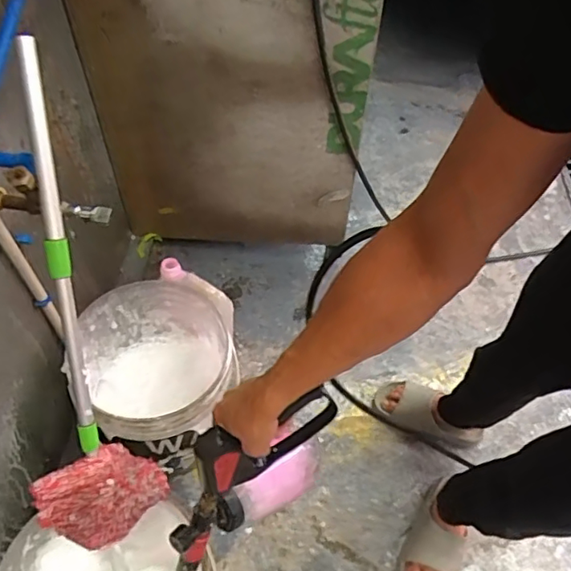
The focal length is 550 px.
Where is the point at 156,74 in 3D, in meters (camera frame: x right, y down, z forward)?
(-0.274, -0.449, 1.167)

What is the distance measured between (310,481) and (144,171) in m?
0.87

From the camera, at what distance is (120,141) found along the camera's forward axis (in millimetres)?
1293

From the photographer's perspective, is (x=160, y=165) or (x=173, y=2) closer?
(x=173, y=2)

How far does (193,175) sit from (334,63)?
45.6 cm

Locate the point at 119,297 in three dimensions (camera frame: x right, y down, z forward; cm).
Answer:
(-33.4, 2.4, 111.2)

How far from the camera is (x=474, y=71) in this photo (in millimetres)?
2475

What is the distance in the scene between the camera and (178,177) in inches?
54.74

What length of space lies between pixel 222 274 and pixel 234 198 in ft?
0.82

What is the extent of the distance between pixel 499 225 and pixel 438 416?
102.9 centimetres

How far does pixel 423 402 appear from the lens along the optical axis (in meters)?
1.34

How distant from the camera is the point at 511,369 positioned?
0.87 meters

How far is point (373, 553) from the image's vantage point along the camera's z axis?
3.991 ft

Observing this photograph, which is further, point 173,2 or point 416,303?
point 173,2

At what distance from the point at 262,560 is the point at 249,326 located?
60.2 cm

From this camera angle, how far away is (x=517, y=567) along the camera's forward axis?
48.08 inches

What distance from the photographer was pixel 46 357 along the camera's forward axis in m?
1.08

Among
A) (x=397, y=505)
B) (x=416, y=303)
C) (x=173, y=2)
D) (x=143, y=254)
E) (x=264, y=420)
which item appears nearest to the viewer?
(x=416, y=303)

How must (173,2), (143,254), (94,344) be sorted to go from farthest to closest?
(143,254), (94,344), (173,2)

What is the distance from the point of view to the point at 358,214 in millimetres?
1827

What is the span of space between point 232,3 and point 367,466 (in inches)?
41.88

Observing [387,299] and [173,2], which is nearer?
[387,299]

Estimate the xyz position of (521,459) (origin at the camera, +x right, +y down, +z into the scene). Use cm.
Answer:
(37.7, 27.8, 87.5)
